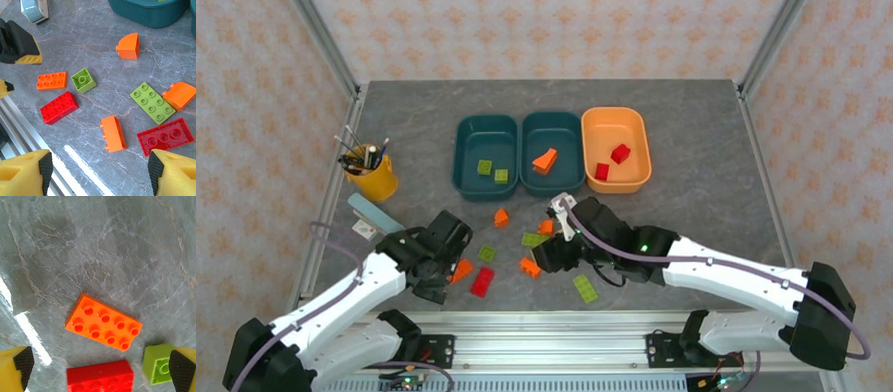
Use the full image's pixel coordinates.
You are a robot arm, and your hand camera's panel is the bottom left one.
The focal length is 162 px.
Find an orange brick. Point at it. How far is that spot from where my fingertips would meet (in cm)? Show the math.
Where the fingertips would meet: at (101, 354), depth ≈ 9.4 cm
Orange brick: at (104, 327), depth ≈ 13.8 cm
Ahead = object depth - fingertip depth = 13.8 - 9.4 = 4.4 cm
Right of the fingertips ≈ 0.3 cm
Down from the fingertips ≈ -0.7 cm
Straight-line distance = √(ahead² + right² + down²) = √(4.4² + 0.3² + (-0.7)²) = 4.5 cm
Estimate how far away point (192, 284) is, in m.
0.160
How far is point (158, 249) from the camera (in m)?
0.138
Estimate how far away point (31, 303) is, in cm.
12.6
